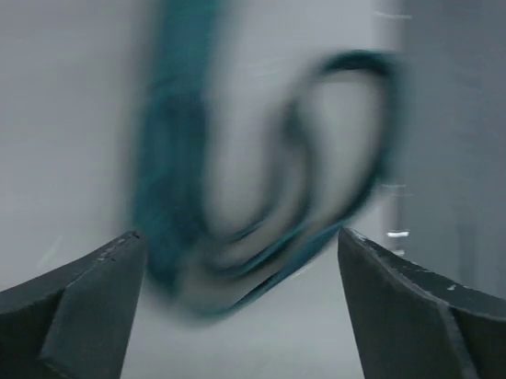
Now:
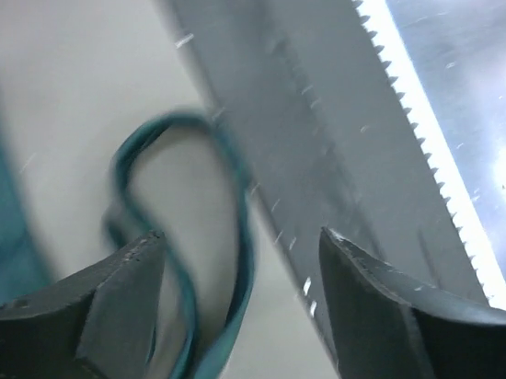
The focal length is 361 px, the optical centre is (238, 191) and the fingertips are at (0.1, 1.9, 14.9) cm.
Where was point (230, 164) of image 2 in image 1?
[390, 107]
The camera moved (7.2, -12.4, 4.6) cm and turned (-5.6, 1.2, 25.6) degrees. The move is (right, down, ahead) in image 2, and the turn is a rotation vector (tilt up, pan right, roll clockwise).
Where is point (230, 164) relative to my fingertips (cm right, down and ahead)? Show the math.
Match in image 1: (390, 107)
Lens distortion: small
Without the rotation = (390, 107) rotated by (5.6, -1.2, -25.6) degrees = (326, 12)
Disparity in y = 12 − 164 = -152 px
Pixels from centre = 12 − 191 = -179 px
Depth = (focal length × move down − pixels from centre × move ahead) / disparity = (361 × (-12.4) − (-179) × 4.6) / (-152) = (-4476.4 − (-823.4)) / (-152) = -3653 / (-152) = 24.0 cm
Right of the camera = (x − centre x) × depth / focal length = (230 − 238) × 24.0 / 361 = -0.5 cm
Down from the camera = (y − centre y) × depth / focal length = (164 − 191) × 24.0 / 361 = -1.8 cm
Offset = (right, down, depth) − fingertips = (-0.5, -1.8, 24.0) − (0.1, 1.9, 14.9) = (-0.6, -3.7, 9.1) cm
Is that point where the fingertips would close? no
